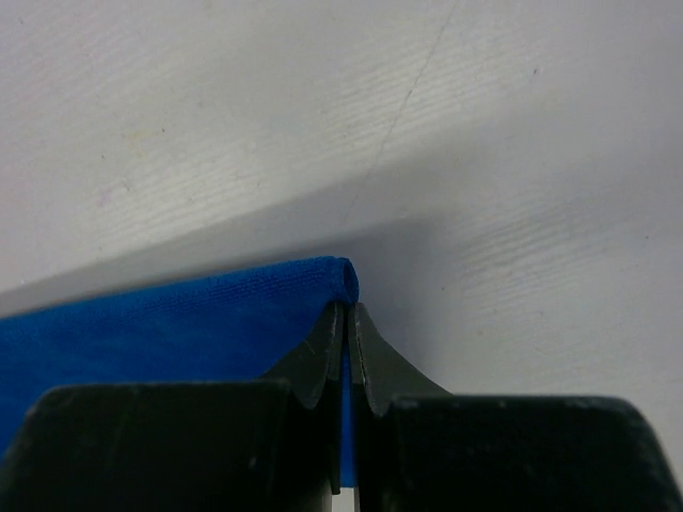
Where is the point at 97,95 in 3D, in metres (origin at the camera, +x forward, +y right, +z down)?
(0.192, -0.117, -0.078)

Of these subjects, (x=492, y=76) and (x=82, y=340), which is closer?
(x=492, y=76)

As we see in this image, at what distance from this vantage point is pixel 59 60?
19.0cm

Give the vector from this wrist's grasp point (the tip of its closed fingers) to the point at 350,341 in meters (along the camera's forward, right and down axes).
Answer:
(-0.041, 0.002, 0.003)

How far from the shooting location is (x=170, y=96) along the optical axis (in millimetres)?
187

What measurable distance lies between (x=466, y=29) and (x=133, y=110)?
14.9 cm

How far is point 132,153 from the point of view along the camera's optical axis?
0.197 meters

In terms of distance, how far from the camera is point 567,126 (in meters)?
0.165

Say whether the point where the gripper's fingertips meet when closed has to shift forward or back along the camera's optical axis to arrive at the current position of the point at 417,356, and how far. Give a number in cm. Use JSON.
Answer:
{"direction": "forward", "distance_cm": 5.2}

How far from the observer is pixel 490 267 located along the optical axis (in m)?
0.184

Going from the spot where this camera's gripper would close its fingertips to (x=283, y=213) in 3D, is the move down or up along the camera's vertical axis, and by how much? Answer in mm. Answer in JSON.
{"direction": "up", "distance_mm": 40}

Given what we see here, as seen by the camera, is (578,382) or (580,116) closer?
(580,116)

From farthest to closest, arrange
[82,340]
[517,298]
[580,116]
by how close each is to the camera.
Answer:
1. [82,340]
2. [517,298]
3. [580,116]

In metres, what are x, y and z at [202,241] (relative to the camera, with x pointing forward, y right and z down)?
(0.203, -0.072, -0.010)

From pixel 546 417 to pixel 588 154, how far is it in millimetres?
165

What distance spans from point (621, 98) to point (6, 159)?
28.1 centimetres

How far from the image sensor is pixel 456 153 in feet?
0.571

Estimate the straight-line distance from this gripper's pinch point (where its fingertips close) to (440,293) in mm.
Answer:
60

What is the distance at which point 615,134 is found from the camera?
0.163 m

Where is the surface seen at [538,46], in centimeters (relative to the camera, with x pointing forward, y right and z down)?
(15.9, 7.2, -8.3)

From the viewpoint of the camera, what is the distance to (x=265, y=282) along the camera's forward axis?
0.517 feet

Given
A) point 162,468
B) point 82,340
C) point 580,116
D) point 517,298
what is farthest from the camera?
point 82,340

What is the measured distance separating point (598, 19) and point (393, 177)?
95 millimetres

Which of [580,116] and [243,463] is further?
[580,116]

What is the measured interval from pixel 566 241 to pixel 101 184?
0.217 metres

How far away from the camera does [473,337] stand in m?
0.194

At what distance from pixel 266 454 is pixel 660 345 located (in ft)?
0.679
